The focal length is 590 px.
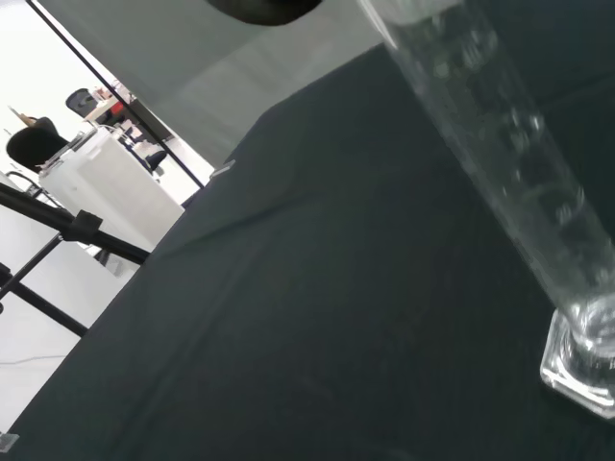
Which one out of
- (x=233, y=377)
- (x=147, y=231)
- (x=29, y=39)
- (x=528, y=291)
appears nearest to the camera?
(x=528, y=291)

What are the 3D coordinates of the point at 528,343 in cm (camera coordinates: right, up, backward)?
(9.5, -4.9, -25.8)

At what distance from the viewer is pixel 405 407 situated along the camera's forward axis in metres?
0.276

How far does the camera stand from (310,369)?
1.131 ft

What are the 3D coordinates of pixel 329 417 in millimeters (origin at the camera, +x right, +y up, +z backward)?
(10, -96, -304)

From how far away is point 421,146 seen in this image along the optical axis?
476 mm

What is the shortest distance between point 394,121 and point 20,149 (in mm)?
3035

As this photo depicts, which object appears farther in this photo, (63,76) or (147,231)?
(63,76)

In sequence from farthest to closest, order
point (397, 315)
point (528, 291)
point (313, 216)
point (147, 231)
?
point (147, 231), point (313, 216), point (397, 315), point (528, 291)

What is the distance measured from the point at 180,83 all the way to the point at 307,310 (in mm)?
2231

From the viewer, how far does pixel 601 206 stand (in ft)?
0.968

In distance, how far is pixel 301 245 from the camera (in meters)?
0.482

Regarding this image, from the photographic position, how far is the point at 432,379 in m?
0.278

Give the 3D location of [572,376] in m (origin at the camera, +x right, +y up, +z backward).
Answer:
(0.102, -0.057, -0.232)

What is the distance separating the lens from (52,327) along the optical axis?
2.297 m

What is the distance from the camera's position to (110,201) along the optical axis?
9.049 ft

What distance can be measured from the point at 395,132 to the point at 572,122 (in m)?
0.190

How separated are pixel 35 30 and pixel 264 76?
6.683 meters

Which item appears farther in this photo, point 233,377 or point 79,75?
point 79,75

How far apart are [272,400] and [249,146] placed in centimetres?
55.3

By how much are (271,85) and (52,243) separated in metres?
1.633

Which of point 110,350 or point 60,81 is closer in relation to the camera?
point 110,350

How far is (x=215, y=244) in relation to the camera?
62.1 cm
